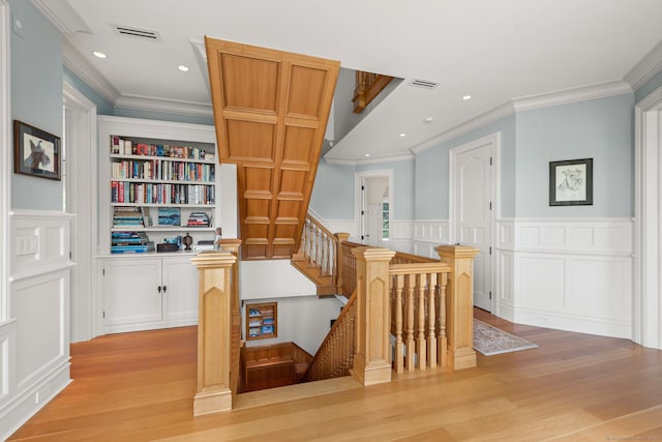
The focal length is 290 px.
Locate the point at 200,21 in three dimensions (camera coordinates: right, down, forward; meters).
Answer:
(-0.94, -1.44, 2.08)

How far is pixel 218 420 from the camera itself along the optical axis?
5.57 ft

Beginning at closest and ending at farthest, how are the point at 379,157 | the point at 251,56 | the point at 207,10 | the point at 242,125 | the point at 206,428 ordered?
the point at 206,428
the point at 207,10
the point at 251,56
the point at 242,125
the point at 379,157

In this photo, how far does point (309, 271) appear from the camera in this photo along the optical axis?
4.70 m

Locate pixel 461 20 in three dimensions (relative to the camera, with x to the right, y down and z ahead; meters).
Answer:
(0.92, -1.41, 2.03)

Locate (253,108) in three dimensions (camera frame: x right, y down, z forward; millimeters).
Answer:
(-743, -1088, 2787)

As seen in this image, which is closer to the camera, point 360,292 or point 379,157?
point 360,292

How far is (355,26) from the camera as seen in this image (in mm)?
2111

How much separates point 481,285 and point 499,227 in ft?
2.88

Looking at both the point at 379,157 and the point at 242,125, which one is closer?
the point at 242,125

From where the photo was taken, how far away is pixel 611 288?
3.04 metres

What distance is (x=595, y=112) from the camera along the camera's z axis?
3111mm

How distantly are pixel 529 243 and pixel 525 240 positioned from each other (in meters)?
0.05

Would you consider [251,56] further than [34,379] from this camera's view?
Yes

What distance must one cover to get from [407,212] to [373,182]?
2.59m

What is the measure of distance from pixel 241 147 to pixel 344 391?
2461 millimetres

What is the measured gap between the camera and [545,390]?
2029 millimetres

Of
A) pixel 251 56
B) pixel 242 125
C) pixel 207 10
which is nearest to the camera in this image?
pixel 207 10

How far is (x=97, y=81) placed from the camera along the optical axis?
296cm

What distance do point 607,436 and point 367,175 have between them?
17.2 feet

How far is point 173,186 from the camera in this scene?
3.45 m

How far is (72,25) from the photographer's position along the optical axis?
2.10 meters

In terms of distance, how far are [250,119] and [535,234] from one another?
3.43 m
